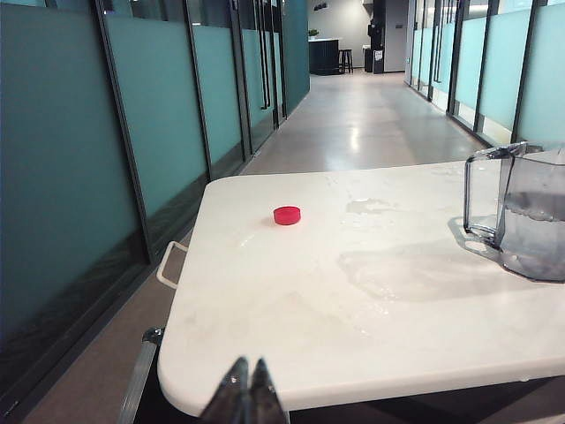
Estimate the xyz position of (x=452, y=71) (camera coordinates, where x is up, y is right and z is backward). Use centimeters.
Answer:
(163.3, 187.9, -466.2)

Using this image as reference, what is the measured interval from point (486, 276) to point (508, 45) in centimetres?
370.1

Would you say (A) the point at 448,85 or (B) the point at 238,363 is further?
(A) the point at 448,85

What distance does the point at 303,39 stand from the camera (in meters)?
5.904

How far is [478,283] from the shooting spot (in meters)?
0.342

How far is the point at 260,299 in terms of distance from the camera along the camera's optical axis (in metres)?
0.339

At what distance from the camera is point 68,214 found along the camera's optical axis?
5.088 ft

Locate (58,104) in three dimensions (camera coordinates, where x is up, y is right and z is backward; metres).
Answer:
(0.402, -0.857, -1.493)

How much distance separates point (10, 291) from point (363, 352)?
137.7 centimetres

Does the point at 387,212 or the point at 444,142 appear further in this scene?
the point at 444,142

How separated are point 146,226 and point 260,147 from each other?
86.15 inches

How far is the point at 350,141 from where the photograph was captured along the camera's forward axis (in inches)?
159.07

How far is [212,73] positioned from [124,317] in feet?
6.639

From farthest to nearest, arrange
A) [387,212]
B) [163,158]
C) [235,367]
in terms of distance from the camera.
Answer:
1. [163,158]
2. [387,212]
3. [235,367]

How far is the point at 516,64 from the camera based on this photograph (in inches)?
124.98

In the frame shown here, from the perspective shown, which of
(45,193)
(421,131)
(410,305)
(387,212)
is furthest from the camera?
(421,131)

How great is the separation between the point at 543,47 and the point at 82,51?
9.423ft

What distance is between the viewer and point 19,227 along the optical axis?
4.316 ft

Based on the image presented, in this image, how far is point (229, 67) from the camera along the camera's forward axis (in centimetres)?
347.9

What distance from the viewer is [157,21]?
2264 mm

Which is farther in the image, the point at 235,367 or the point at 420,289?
the point at 420,289

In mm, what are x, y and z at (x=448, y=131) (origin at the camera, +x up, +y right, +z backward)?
(847, 1642, -4159)

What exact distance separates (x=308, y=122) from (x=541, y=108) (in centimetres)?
272.3
